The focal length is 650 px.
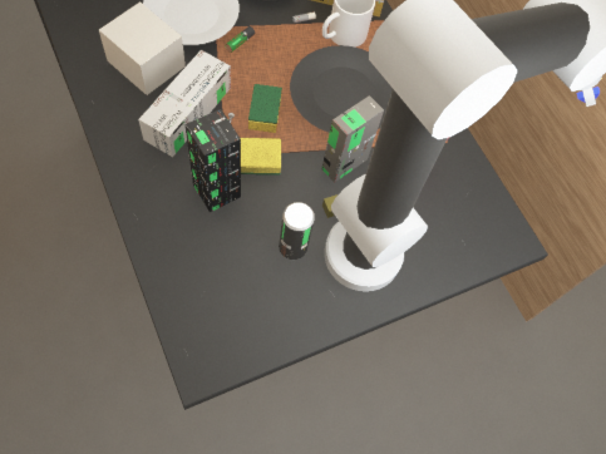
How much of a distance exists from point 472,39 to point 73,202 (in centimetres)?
169.3

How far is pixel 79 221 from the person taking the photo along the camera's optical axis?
2054 millimetres

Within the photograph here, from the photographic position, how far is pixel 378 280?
1.15m

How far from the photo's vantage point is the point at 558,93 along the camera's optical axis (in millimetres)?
1547

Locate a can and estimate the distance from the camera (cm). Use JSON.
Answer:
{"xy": [295, 230], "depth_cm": 106.9}

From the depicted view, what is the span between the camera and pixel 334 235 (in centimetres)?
117.7

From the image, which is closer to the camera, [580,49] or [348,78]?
[580,49]

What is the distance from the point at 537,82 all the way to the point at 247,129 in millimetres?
769

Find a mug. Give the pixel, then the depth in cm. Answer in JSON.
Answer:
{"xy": [348, 23], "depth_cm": 134.4}

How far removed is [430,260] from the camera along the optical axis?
3.974 feet

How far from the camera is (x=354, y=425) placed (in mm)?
1858

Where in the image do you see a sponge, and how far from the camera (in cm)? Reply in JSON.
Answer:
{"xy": [260, 156], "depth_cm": 123.7}

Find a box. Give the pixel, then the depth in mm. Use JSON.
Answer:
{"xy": [143, 48], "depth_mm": 1249}

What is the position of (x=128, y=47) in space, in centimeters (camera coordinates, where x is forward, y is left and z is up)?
(124.7, 33.6, 34.7)

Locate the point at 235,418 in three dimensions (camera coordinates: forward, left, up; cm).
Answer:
(183.8, 19.2, -54.3)

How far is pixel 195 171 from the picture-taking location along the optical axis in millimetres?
1156

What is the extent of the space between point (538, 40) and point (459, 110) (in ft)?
0.53

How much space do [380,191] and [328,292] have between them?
31.7 cm

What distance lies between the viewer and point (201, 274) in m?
1.16

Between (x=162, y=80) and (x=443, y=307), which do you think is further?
(x=443, y=307)

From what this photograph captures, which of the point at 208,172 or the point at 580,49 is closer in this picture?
the point at 580,49
